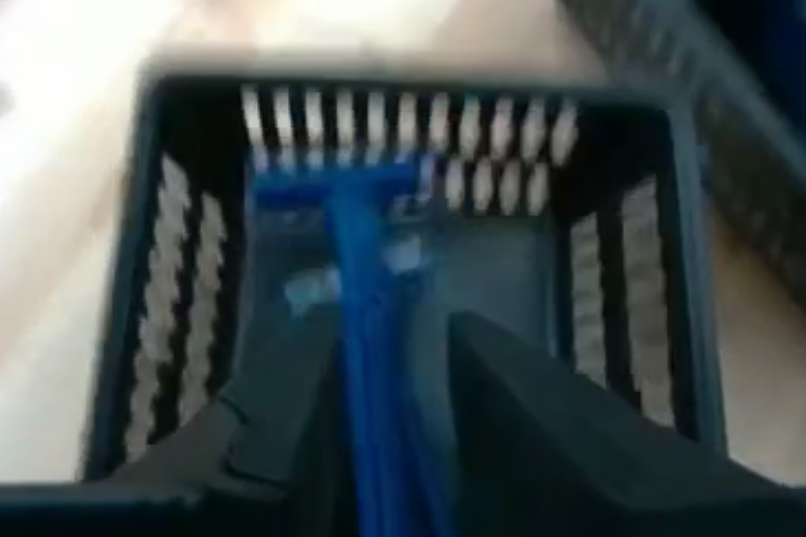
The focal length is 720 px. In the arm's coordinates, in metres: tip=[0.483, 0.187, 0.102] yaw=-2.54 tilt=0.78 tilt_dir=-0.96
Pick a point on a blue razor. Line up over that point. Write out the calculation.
Blue razor: pixel (368, 318)
Where the gripper would land: (381, 399)
Gap right in the picture ≈ -0.003 m
Gap up in the picture ≈ 0.018 m
Picture right, in the arm's axes = (cos(yaw), sin(yaw)) = (cos(-2.54), sin(-2.54)) = (-0.824, -0.566)
Picture up, in the arm's axes = (-sin(yaw), cos(yaw)) = (0.566, -0.824)
Move = gap right · picture right + gap up · picture up = -0.003 · (-0.824, -0.566) + 0.018 · (0.566, -0.824) = (0.013, -0.013) m
New position = tip + move = (0.483, 0.187) + (0.013, -0.013) = (0.496, 0.174) m
Length of the move = √(0.013² + (-0.013)²) = 0.018 m
Lined up before moving (within 0.02 m)? 0.018 < 0.02, so yes
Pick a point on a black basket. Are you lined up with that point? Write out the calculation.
Black basket: pixel (179, 251)
Where the gripper would land: (381, 399)
Gap right in the picture ≈ -0.045 m
Gap up in the picture ≈ 0.031 m
Picture right, in the arm's axes = (cos(yaw), sin(yaw)) = (cos(-2.54), sin(-2.54)) = (-0.824, -0.566)
Picture up, in the arm's axes = (-sin(yaw), cos(yaw)) = (0.566, -0.824)
Move = gap right · picture right + gap up · picture up = -0.045 · (-0.824, -0.566) + 0.031 · (0.566, -0.824) = (0.055, 0.000) m
New position = tip + move = (0.483, 0.187) + (0.055, 0.000) = (0.538, 0.187) m
Length of the move = √(0.055² + 0.000²) = 0.055 m
Lined up (within 0.02 m)? 0.055 ≥ 0.02, so no
